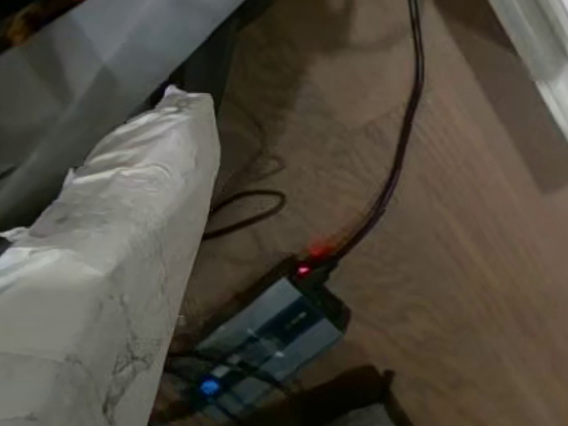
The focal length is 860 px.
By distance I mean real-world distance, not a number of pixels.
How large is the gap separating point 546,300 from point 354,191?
0.259 metres

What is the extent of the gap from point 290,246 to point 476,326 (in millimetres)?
243

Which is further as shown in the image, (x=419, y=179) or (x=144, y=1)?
(x=419, y=179)

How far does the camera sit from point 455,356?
1.038 metres

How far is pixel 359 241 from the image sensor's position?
1.015m

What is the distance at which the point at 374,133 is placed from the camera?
0.953 m

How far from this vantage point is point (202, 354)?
44.65 inches

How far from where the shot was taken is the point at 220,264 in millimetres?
1082

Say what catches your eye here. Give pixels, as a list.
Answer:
- black cable [417,36]

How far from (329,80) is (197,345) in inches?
15.57

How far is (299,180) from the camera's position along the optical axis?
100.9 cm

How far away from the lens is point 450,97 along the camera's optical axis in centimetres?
90.7

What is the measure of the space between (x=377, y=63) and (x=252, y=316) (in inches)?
14.28

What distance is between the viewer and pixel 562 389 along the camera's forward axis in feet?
3.334

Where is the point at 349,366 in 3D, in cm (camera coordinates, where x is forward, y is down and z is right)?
(108.7, 19.2, 8.6)

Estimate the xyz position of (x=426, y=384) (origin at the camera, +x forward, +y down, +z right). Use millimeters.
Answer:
(1068, 215, 180)
